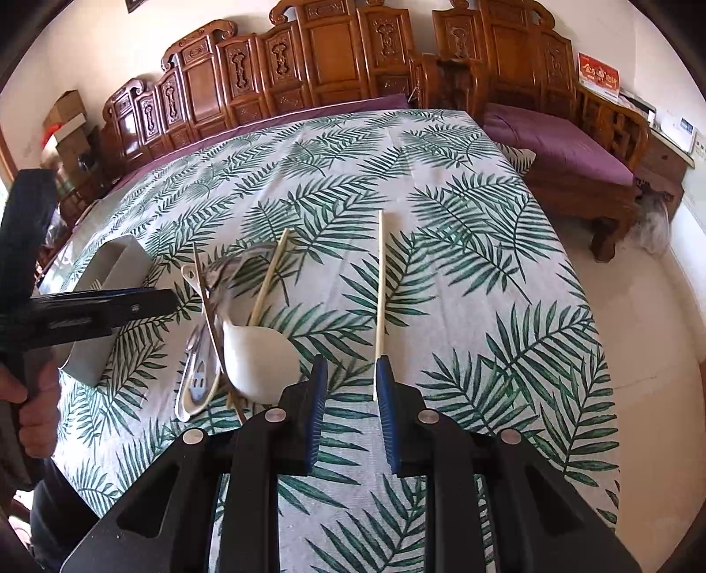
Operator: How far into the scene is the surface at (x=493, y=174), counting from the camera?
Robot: 30.6 cm
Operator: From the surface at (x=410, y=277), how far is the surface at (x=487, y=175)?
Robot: 21.4 cm
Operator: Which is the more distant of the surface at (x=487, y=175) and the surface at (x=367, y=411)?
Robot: the surface at (x=487, y=175)
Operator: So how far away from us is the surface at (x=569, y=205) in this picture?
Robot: 60.8 cm
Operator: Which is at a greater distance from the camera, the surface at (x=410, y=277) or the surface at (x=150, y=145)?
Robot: the surface at (x=150, y=145)
